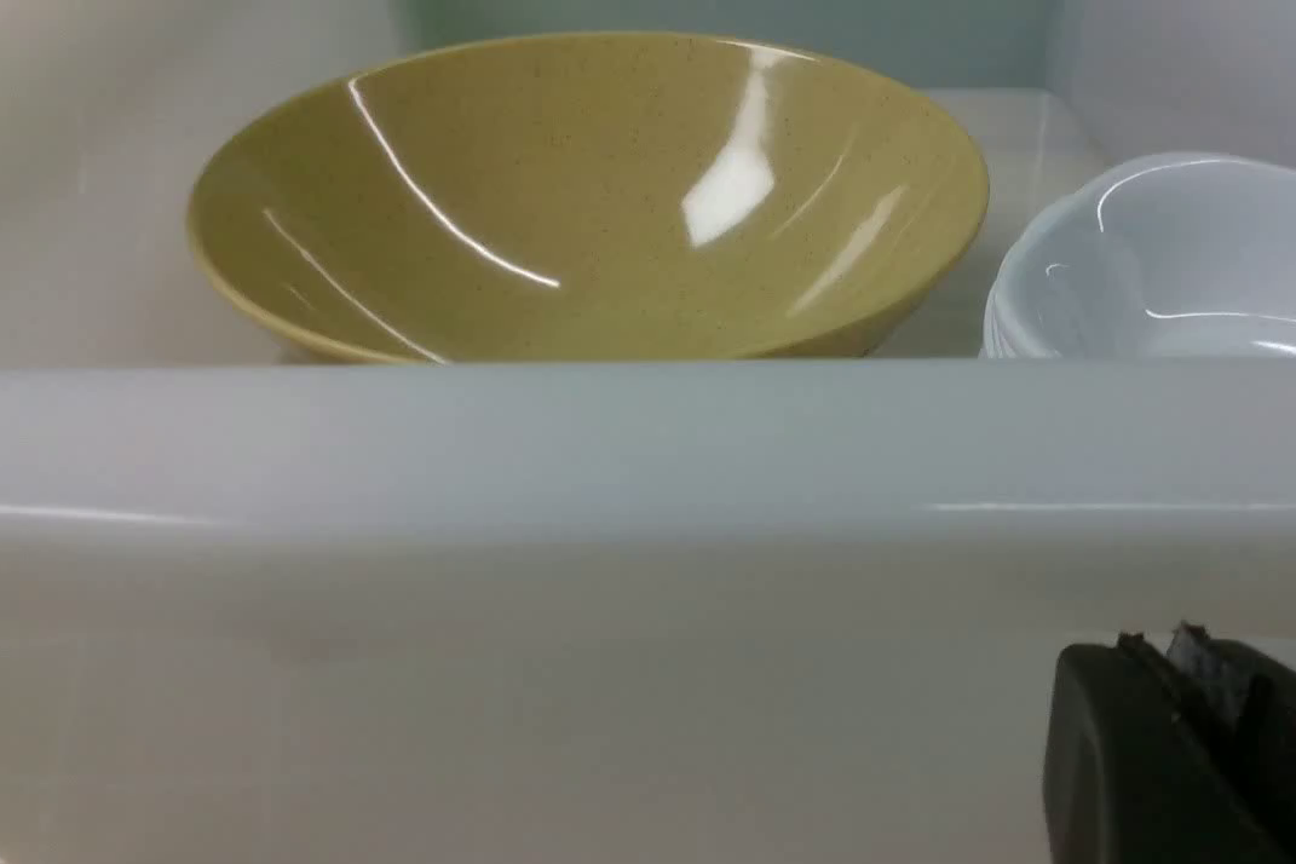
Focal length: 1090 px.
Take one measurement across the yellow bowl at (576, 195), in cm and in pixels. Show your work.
Real size ≈ 21.5 cm
Opposite edges: (191, 200), (986, 193)
Apparent size = sqrt((986 - 191)^2 + (200 - 193)^2) = 795 px
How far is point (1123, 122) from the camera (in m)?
0.481
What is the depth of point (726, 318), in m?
0.372
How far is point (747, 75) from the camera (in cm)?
40.1
